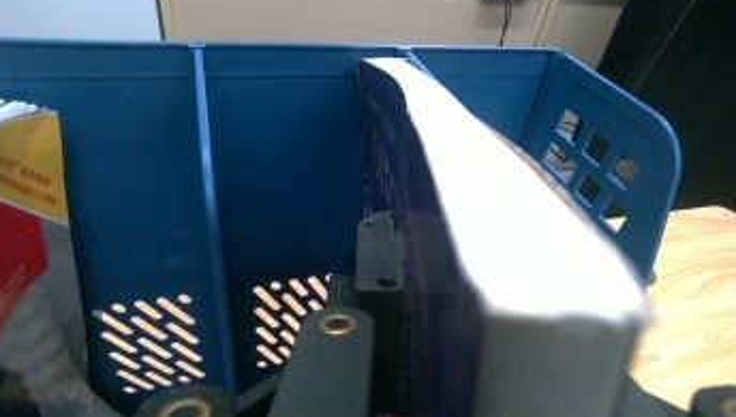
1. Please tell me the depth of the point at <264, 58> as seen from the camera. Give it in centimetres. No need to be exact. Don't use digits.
Eighteen centimetres
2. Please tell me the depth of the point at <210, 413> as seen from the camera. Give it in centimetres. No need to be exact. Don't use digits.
Six centimetres
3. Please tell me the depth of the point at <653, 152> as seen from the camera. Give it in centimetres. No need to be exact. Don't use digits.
Eighteen centimetres
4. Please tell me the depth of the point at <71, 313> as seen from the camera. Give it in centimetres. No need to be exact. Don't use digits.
Twenty centimetres
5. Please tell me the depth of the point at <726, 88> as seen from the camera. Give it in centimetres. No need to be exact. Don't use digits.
One hundred forty centimetres
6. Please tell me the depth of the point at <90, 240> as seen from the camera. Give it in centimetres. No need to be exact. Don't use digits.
Twenty-one centimetres
